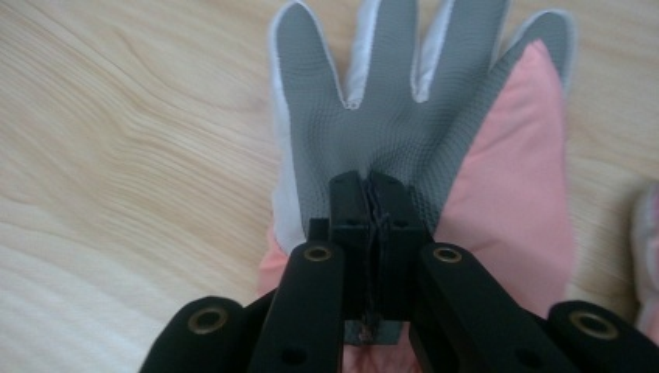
camera-to-glove at (404,117) distance (cm): 16.1
the surface at (83,97) camera distance (cm): 17.1
closest between the surface at (247,153) and the surface at (352,209): surface at (352,209)
deeper of the surface at (499,159) and the surface at (135,132): surface at (135,132)
the surface at (187,28) distance from lens (cm): 18.4
